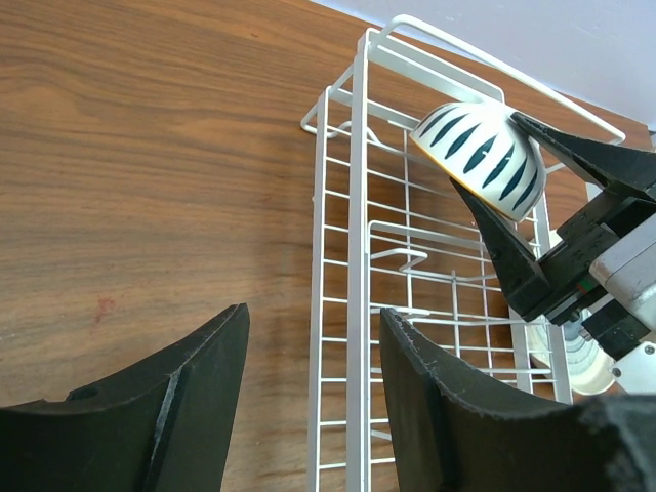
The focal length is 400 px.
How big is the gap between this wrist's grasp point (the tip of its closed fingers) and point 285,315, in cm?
16.0

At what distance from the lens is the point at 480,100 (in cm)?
30.7

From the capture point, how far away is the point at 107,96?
275 mm

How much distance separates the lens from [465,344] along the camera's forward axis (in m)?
0.383

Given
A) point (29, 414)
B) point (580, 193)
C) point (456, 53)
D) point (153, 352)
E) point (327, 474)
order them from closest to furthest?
point (29, 414), point (153, 352), point (327, 474), point (456, 53), point (580, 193)

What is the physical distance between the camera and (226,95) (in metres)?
0.320

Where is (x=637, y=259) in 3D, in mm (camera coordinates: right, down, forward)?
(130, 5, 170)

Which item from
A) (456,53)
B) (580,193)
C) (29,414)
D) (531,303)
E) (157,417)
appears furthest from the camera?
(580,193)

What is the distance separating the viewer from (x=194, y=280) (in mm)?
276

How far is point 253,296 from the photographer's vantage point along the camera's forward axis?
0.294 m

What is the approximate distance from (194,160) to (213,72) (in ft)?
0.265

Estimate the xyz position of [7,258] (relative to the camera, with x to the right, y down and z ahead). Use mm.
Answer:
(-189, 5, 228)

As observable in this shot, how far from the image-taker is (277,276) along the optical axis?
307mm

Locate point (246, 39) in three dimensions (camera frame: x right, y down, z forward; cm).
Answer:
(-7.6, -18.1, 34.2)

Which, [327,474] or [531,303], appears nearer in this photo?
[531,303]

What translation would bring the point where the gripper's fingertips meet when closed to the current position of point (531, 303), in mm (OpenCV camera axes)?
(120, 7, 77)

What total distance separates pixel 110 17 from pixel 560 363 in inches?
18.67

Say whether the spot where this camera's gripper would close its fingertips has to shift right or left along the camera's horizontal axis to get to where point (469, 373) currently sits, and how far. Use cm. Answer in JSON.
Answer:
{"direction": "right", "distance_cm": 3.7}

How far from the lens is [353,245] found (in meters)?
0.229

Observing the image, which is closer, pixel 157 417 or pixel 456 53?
pixel 157 417

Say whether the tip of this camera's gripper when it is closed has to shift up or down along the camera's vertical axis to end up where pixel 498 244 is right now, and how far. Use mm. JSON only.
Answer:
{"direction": "up", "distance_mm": 27}

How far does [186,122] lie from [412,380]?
276 millimetres

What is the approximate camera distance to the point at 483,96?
304 millimetres

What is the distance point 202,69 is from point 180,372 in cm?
29.5

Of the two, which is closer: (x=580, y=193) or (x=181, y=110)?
(x=181, y=110)

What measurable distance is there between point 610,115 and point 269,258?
66.7cm

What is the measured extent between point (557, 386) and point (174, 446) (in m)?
0.388
